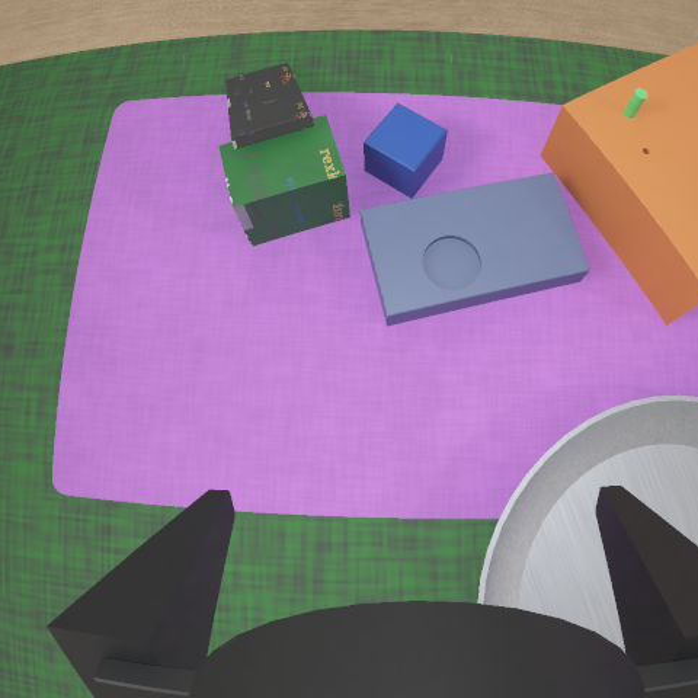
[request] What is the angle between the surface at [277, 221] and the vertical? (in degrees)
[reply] 0°
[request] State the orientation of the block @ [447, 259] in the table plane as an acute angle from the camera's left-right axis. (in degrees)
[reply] 13°
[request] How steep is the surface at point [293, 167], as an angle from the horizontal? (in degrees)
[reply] 0°
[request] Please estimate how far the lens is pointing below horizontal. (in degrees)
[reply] 76°
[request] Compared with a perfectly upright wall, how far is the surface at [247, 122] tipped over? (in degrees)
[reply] 58°
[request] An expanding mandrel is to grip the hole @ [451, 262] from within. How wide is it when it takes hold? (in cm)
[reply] 3 cm
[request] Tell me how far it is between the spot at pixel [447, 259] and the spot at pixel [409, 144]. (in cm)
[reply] 7 cm
